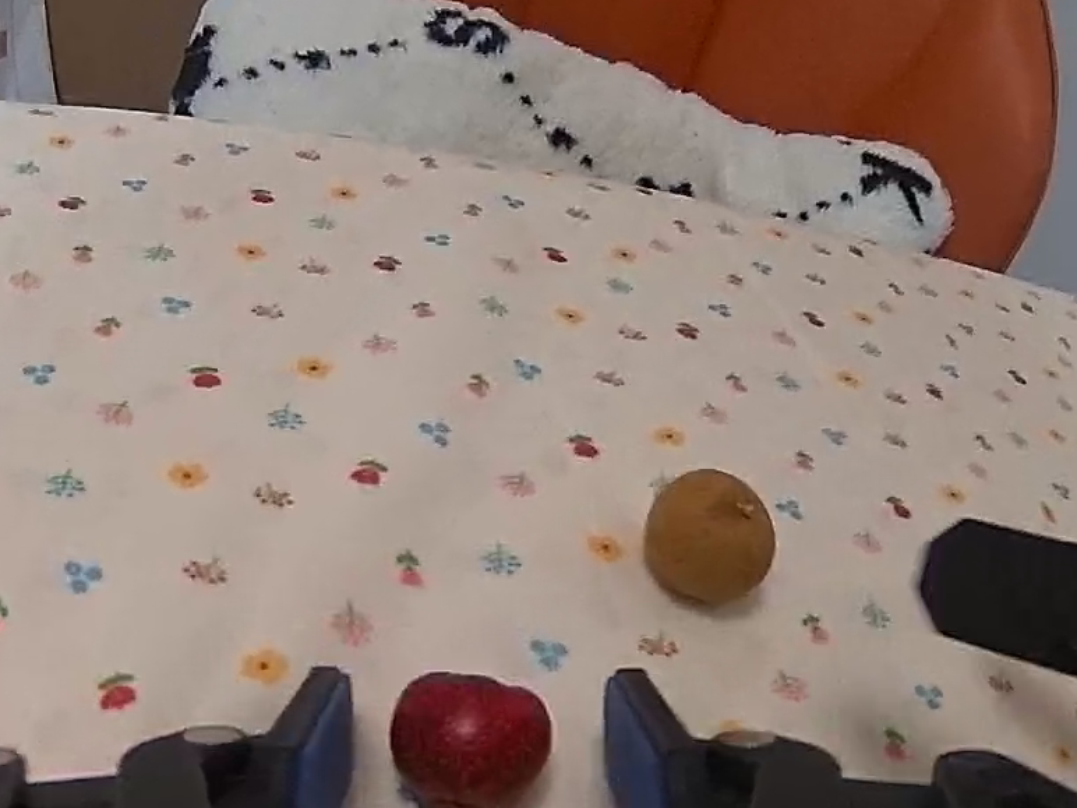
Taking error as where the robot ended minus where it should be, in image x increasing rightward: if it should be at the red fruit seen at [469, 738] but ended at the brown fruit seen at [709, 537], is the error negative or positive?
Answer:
positive
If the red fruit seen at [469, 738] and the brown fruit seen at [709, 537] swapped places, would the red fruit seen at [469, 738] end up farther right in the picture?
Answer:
yes
